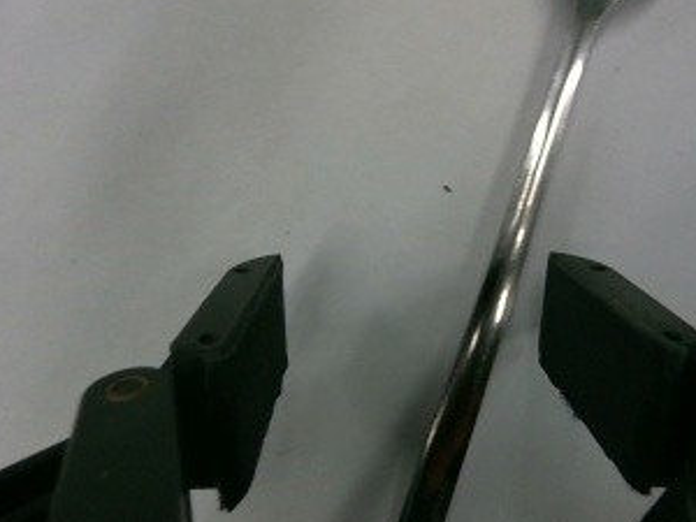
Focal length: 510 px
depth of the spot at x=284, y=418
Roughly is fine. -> About 12 cm.
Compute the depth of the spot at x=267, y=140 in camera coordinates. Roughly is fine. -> About 12 cm.
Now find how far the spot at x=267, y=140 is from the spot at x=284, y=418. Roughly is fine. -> About 7 cm.
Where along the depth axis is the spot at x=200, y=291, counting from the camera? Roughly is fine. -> About 12 cm.
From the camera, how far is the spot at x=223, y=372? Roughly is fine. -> About 7 cm.
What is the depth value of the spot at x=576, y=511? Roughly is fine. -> About 11 cm.
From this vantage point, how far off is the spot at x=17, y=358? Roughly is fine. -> About 13 cm.
